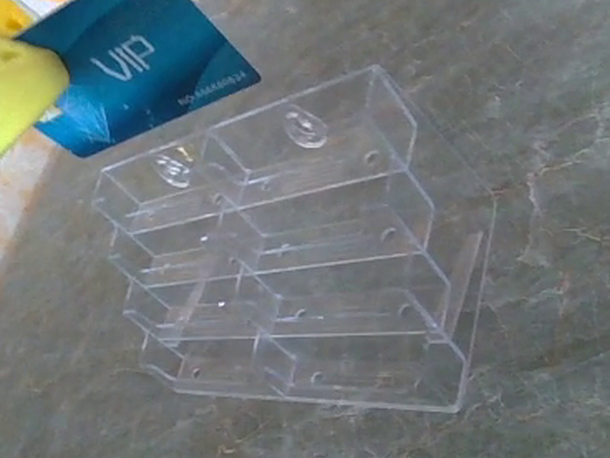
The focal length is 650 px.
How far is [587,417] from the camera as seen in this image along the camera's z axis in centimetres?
22.8

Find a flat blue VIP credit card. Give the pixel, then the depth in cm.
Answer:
(141, 57), 20.2 cm

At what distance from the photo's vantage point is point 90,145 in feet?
0.776

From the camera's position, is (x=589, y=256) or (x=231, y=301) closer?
(x=589, y=256)

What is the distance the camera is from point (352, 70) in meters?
0.441

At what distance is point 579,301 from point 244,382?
7.16 inches

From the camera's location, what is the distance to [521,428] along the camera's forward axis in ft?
0.792

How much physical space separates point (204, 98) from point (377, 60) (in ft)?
0.769

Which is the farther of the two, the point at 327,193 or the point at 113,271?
the point at 113,271

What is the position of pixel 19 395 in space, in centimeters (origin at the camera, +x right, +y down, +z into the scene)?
(-24.3, 14.2, 53.5)

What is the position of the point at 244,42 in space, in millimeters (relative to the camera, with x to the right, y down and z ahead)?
(-53, -162, 577)

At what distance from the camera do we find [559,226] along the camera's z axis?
0.904ft

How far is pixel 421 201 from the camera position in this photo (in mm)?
260

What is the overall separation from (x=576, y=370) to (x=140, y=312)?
0.829ft

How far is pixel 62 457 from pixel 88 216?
252 mm

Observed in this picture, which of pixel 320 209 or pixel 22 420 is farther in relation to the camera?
pixel 22 420

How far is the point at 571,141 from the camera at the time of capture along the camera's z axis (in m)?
0.294

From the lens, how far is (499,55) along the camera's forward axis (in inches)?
13.89
